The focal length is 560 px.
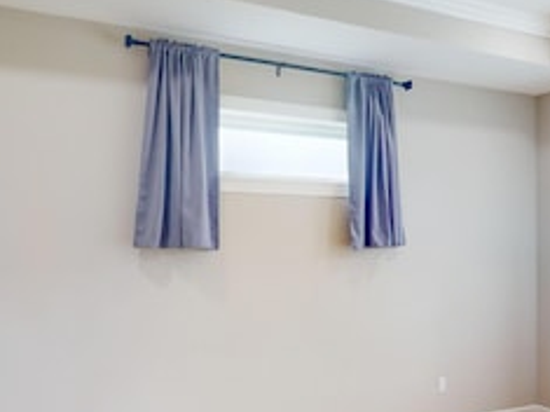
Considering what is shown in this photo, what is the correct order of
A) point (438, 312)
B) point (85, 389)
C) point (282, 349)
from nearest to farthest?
1. point (85, 389)
2. point (282, 349)
3. point (438, 312)

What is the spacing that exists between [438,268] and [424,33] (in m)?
1.64

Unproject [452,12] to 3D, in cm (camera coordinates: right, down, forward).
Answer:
(107, -112, 363)

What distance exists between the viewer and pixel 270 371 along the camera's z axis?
343 cm

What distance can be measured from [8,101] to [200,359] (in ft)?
5.67

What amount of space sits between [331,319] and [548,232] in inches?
81.8

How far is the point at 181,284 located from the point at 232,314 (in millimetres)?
380

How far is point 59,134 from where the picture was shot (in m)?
3.01

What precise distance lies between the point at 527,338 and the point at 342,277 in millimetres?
1866

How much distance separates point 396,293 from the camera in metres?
3.95

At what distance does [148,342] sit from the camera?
3091 millimetres

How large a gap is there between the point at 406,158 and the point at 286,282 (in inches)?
51.7

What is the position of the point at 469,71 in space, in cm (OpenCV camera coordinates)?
(133, -88, 408)

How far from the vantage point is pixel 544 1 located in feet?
12.1

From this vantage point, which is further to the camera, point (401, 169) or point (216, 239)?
point (401, 169)

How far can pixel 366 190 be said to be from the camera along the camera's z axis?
377 centimetres

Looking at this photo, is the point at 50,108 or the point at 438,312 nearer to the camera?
the point at 50,108

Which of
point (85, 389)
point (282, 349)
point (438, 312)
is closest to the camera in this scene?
point (85, 389)

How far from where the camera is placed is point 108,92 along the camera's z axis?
10.4 feet

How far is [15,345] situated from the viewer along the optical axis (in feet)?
9.14

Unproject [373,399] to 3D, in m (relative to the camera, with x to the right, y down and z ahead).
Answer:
(0.69, 1.38, 3.77)

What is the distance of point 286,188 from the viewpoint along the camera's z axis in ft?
11.8

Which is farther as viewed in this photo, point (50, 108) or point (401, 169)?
point (401, 169)
